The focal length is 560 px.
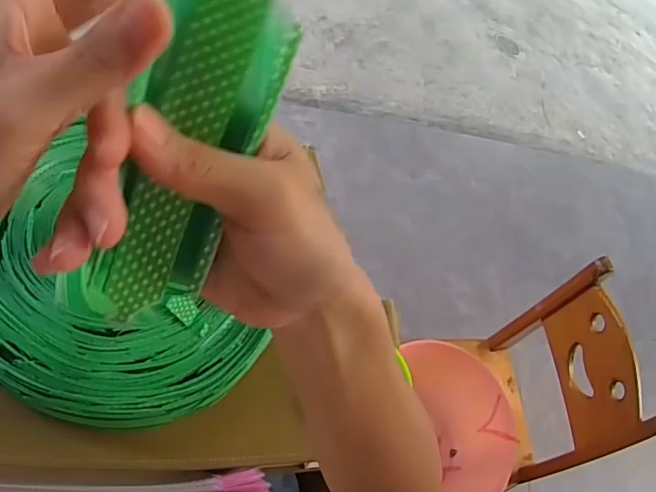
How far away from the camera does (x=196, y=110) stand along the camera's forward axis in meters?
0.18

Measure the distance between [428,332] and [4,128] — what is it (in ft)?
3.56

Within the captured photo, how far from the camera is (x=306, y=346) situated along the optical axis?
239 mm

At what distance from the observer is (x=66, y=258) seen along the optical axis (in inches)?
5.91

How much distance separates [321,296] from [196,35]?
103 mm

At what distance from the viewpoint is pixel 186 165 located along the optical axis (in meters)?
0.17

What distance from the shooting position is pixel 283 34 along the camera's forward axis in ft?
0.57

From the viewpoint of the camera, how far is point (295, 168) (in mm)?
190

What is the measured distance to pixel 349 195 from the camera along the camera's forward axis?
1.30m

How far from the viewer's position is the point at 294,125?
133.2cm

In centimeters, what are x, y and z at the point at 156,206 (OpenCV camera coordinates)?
(-6.0, -1.4, 19.1)

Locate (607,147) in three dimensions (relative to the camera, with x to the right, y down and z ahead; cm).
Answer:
(101.1, -30.8, 178.4)

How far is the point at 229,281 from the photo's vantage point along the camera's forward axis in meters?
0.21

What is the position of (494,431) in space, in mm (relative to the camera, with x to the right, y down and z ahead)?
(250, 254, 744)

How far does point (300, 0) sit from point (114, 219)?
166.8 centimetres
